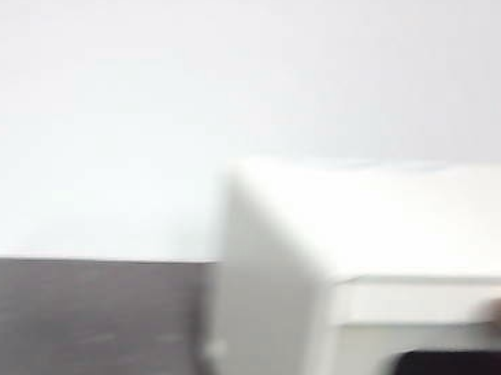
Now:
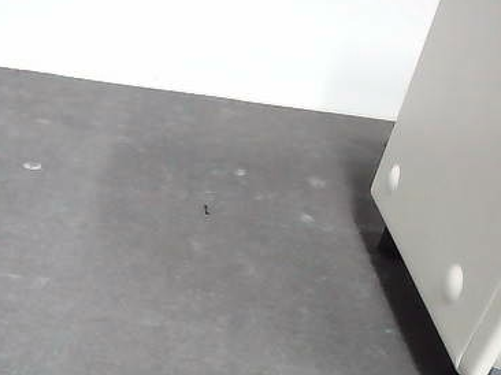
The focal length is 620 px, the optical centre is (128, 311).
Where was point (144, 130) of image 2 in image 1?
[20, 306]
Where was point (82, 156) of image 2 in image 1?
out of view
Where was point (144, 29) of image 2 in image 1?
[9, 213]
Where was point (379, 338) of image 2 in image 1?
out of view
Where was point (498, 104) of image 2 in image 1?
[267, 319]
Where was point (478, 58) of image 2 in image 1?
[252, 278]
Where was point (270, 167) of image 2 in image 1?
[130, 328]
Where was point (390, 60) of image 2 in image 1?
[216, 219]
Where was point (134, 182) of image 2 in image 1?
[16, 364]
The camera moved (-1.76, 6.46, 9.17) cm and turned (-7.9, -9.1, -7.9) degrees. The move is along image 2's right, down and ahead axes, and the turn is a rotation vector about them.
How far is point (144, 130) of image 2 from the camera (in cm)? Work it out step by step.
Same point in image 1: (20, 306)
Lens distortion: small
Without the rotation = (20, 306) rotated by (7.9, 9.1, 7.9) degrees = (126, 213)
Disparity in y = 213 - 130 = 83 px
Pixels from centre = 213 - 311 = -98 px
Depth = (focal length * move down - pixels from centre * move ahead) / disparity = (620 * 6.46 - (-98) * 9.17) / 83 = (4005.2 - (-898.66)) / 83 = 4903.86 / 83 = 59.1 cm
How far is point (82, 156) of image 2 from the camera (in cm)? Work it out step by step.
Same point in image 1: out of view, so can't triangulate
Depth: about 53.5 cm
